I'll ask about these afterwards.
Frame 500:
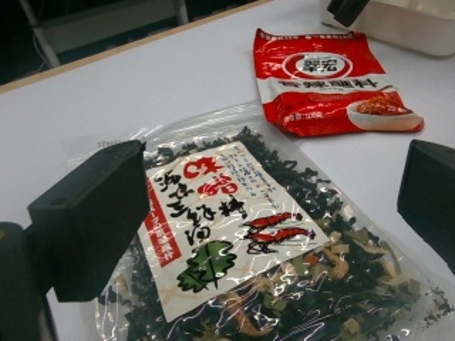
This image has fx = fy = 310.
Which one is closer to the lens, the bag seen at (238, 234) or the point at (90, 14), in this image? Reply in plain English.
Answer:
The bag seen at (238, 234) is closer to the camera.
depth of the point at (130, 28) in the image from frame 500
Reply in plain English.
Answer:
I'd estimate 70.9 inches.
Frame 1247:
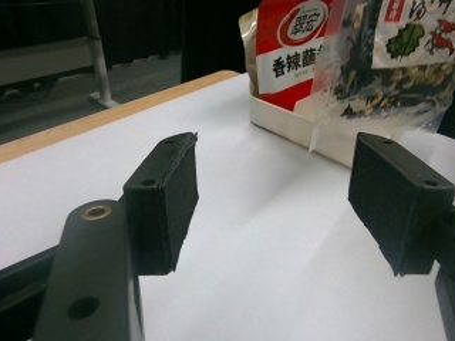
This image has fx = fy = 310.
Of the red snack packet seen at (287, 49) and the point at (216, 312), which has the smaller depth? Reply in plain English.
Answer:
The point at (216, 312) sits closer.
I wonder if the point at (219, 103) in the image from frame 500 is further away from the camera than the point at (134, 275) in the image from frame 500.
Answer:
Yes
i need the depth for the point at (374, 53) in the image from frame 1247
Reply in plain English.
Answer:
It's 9.7 inches away.
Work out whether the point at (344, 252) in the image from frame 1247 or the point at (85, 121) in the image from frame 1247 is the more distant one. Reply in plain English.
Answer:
I'd go with the point at (85, 121) in the image from frame 1247.
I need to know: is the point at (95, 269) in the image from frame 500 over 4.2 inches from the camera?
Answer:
No
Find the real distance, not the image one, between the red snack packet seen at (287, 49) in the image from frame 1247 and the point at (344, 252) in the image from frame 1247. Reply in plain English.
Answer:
Around 11.4 inches, point to point.
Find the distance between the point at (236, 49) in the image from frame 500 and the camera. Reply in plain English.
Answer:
Looks like 17.6 inches.
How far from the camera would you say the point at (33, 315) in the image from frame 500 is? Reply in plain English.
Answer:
2.0 inches, roughly.
